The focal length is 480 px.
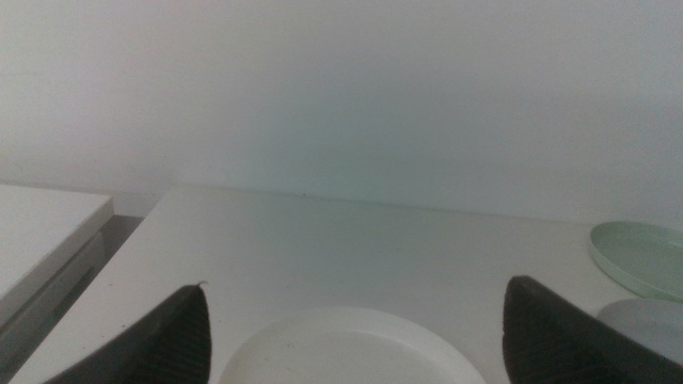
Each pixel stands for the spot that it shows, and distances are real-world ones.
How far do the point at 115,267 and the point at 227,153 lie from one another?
0.222 meters

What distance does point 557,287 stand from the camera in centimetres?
51.6

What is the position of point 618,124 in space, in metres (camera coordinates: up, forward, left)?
(0.086, 0.614, -0.351)

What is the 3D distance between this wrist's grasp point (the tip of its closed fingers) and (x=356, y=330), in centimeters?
30.8

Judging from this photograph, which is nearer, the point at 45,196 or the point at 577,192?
the point at 45,196

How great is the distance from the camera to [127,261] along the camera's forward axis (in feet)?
1.568

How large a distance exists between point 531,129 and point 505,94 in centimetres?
6.1

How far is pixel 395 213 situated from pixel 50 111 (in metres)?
0.465

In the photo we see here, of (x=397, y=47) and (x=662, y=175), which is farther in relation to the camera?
(x=662, y=175)

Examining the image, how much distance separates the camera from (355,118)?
24.21 inches

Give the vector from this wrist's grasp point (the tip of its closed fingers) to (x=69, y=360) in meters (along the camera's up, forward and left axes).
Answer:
(-0.092, 0.237, 0.203)

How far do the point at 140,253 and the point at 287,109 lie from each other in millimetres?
246

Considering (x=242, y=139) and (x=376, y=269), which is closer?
(x=376, y=269)

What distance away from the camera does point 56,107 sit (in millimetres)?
621

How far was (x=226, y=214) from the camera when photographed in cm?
59.5

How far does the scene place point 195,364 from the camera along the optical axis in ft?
0.357

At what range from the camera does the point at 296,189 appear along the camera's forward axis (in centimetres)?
65.9

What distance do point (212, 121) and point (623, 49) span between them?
50.8 centimetres

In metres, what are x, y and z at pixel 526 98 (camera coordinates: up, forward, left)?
(0.116, 0.601, -0.230)

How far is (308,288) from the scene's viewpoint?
0.468m

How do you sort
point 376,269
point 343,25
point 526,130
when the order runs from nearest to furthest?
point 376,269
point 343,25
point 526,130

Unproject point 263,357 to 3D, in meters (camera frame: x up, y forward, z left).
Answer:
(-0.127, 0.372, 0.060)

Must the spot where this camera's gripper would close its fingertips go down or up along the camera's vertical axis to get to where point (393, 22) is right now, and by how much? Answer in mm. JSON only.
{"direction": "up", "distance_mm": 229}

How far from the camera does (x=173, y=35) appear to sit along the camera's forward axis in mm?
578

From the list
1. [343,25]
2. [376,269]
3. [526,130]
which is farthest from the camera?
[526,130]

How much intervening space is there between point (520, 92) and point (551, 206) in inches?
6.74

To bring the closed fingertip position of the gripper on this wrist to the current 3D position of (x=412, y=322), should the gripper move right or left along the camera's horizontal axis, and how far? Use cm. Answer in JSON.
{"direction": "right", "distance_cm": 5.7}
